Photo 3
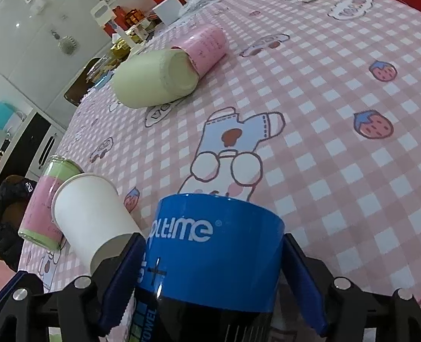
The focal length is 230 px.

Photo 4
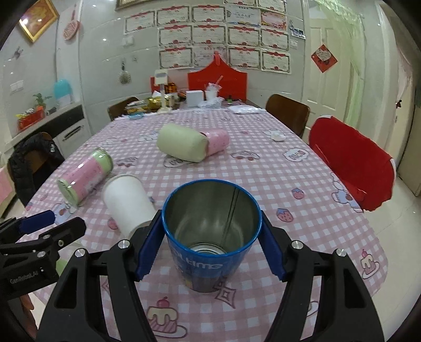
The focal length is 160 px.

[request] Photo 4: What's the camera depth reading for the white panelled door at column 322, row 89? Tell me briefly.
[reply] Its depth is about 1575 millimeters.
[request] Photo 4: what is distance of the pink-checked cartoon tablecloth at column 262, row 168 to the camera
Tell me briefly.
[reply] Somewhere near 345 millimeters.
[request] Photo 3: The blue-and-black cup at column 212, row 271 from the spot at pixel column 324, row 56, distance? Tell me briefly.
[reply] Roughly 224 millimeters in a straight line.
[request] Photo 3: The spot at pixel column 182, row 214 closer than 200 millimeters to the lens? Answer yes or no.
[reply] Yes.
